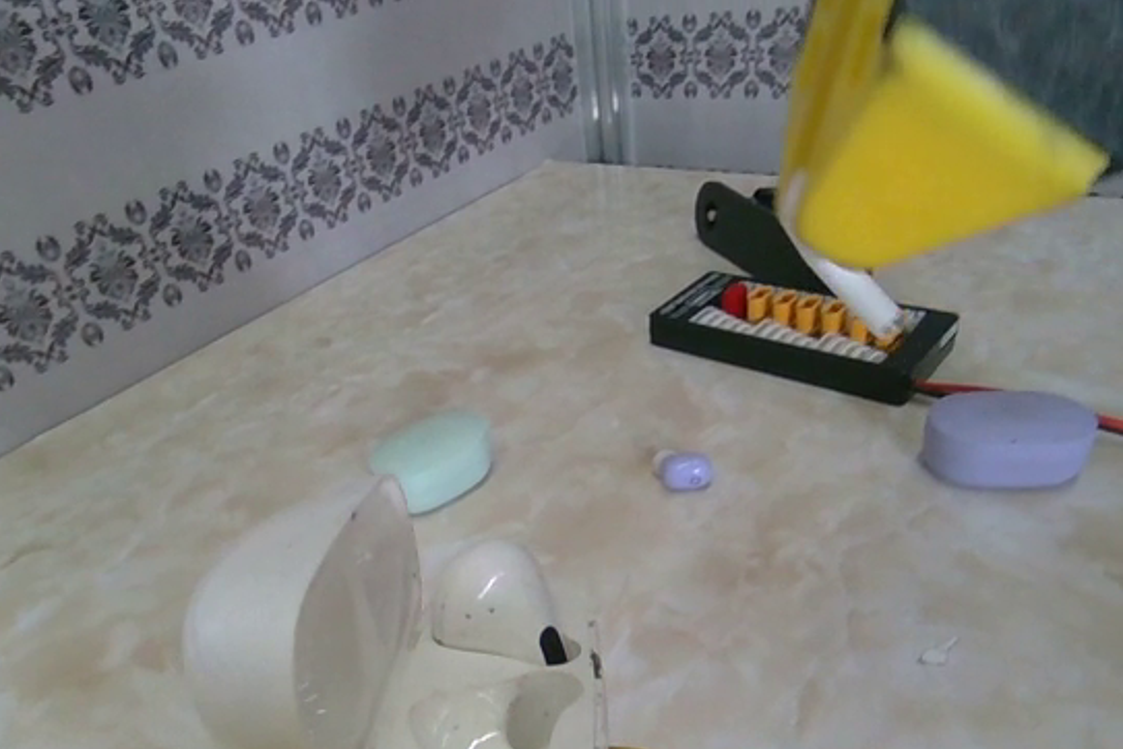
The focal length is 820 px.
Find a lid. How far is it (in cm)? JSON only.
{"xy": [302, 619], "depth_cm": 6.7}
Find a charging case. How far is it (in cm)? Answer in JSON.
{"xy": [329, 692], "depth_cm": 6.8}
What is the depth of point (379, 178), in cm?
64.7
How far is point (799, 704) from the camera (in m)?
0.261
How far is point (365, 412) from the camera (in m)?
0.458
